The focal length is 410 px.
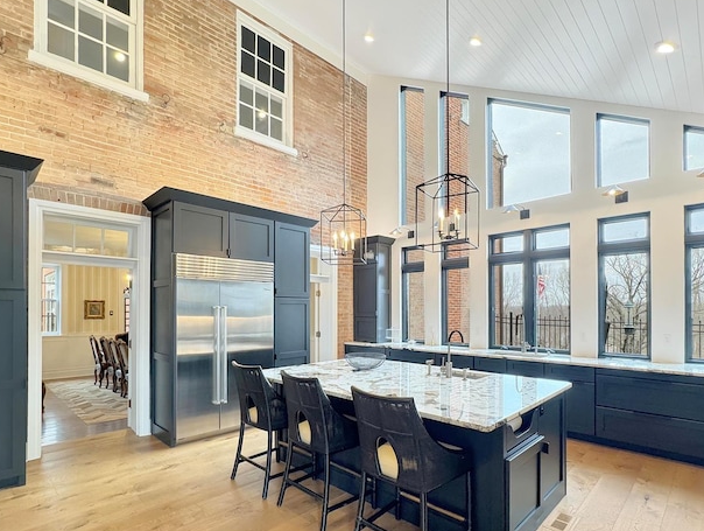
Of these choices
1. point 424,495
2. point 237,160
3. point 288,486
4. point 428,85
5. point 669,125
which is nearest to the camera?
point 424,495

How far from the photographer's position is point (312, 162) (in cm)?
669

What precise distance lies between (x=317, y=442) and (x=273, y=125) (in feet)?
15.9

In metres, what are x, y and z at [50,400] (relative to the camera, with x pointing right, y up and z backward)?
(-4.63, -2.08, -6.35)

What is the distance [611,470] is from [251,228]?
14.6ft

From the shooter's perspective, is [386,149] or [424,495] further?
[386,149]

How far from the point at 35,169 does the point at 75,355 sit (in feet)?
21.5

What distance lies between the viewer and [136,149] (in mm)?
4640

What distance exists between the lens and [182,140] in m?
5.05

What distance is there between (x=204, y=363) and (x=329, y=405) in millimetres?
2280

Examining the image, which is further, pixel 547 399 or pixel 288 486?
pixel 288 486

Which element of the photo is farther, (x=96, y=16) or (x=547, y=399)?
(x=96, y=16)

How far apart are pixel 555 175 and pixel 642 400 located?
291cm

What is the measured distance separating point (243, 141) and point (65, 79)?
2.08m

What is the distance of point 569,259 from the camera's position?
205 inches

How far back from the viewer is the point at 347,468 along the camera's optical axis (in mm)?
3177

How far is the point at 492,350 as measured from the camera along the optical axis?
18.8 feet

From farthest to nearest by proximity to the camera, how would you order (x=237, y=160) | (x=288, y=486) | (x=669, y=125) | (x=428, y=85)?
(x=428, y=85), (x=237, y=160), (x=669, y=125), (x=288, y=486)

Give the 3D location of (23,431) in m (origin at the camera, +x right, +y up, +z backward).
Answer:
(-2.64, -1.33, -3.33)

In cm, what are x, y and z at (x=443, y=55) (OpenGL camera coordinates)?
(126, 288, -566)

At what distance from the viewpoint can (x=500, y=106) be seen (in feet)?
20.1

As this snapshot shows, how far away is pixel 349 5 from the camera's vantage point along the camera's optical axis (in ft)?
17.7

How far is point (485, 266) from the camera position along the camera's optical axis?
5987mm
